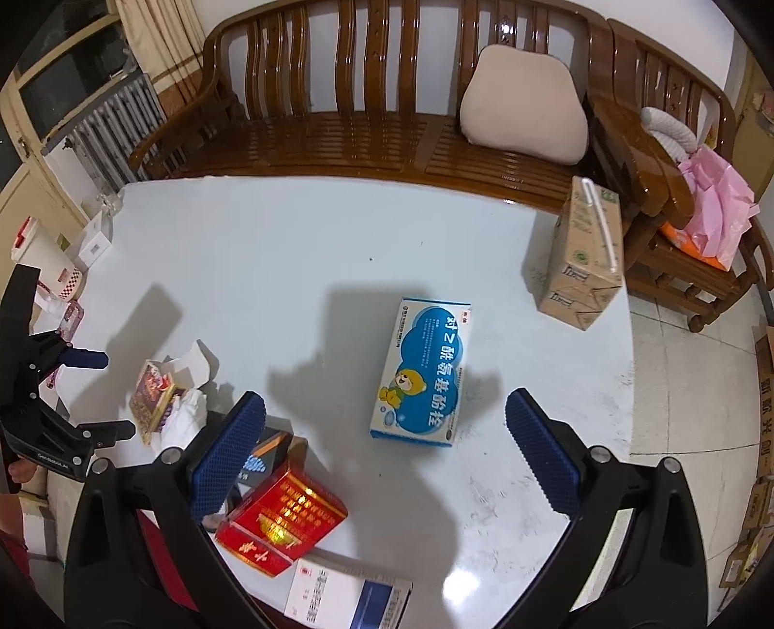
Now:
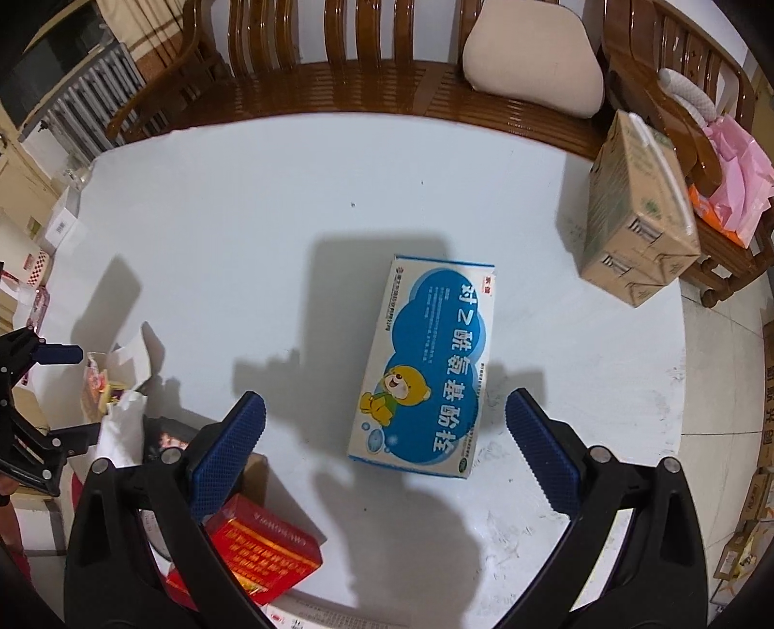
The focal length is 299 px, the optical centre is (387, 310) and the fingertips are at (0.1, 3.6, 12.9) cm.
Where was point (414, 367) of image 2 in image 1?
[415, 370]
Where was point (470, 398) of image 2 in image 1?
[453, 390]
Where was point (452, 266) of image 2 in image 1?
[440, 305]
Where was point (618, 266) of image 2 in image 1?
[564, 300]
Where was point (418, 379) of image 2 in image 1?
[418, 377]
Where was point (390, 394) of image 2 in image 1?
[399, 388]
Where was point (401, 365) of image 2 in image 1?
[407, 369]
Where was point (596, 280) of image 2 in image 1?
[550, 312]
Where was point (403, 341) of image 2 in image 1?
[408, 354]
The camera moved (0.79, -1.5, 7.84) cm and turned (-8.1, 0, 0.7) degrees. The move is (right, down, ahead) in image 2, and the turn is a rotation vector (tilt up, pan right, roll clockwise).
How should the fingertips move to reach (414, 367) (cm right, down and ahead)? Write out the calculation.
Match in image 1: (415, 370)
Lens distortion: small
Corrected for the turn = (415, 370) rotated by (8.1, 0, -0.7) degrees = (415, 327)
Shift in y = 327 − 367 = -40 px
Pixels from centre = 327 − 310 = 17 px
Depth = (focal length × move down − pixels from centre × move ahead) / shift = (299 × (-1.5) − 17 × 7.84) / (-40) = (-448.5 − 133.28) / (-40) = -581.78 / (-40) = 14.5 cm
Right of the camera = (x − centre x) × depth / focal length = (414 − 387) × 14.5 / 299 = 1.3 cm
Down from the camera = (y − centre y) × depth / focal length = (367 − 310) × 14.5 / 299 = 2.8 cm
Offset = (right, down, depth) − fingertips = (1.3, 2.8, 14.5) − (0.1, 3.6, 12.9) = (1.2, -0.8, 1.6) cm
Is that point where the fingertips would close? no
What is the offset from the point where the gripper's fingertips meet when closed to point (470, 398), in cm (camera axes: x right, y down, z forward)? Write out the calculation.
Match in image 1: (453, 390)
Lens distortion: small
Corrected for the turn = (453, 390) rotated by (8.1, 0, -0.7) degrees = (452, 345)
Shift in y = 345 − 398 = -53 px
Pixels from centre = 345 − 310 = 35 px
Depth = (focal length × move down − pixels from centre × move ahead) / shift = (299 × (-1.5) − 35 × 7.84) / (-53) = (-448.5 − 274.4) / (-53) = -722.9 / (-53) = 13.6 cm
Right of the camera ≈ 4.0 cm
Down from the camera ≈ 4.3 cm
Offset = (right, down, depth) − fingertips = (4.0, 4.3, 13.6) − (0.1, 3.6, 12.9) = (3.9, 0.7, 0.7) cm
Is that point where the fingertips would close? maybe
